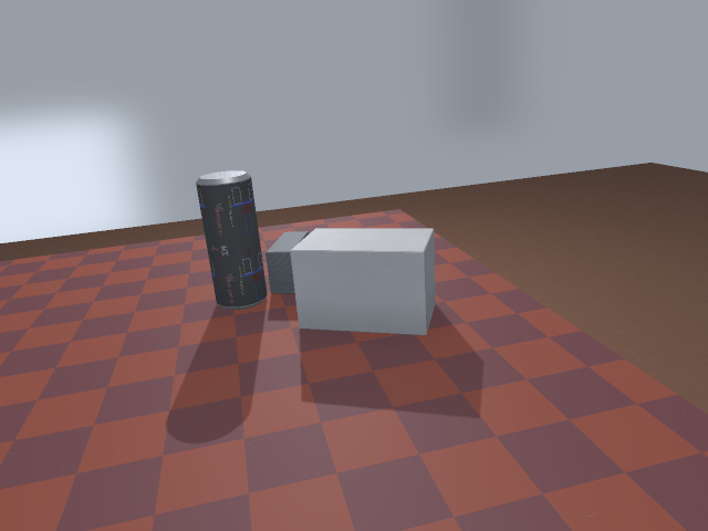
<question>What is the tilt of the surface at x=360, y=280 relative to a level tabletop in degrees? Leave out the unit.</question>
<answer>90</answer>
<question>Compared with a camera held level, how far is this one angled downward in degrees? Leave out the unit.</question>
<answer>20</answer>
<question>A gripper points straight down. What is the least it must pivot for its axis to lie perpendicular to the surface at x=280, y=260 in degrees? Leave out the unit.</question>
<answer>90</answer>
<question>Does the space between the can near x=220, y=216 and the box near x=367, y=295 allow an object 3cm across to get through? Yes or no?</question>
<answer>Yes</answer>
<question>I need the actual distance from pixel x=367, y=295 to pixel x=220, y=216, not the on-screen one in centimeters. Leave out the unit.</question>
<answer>16</answer>
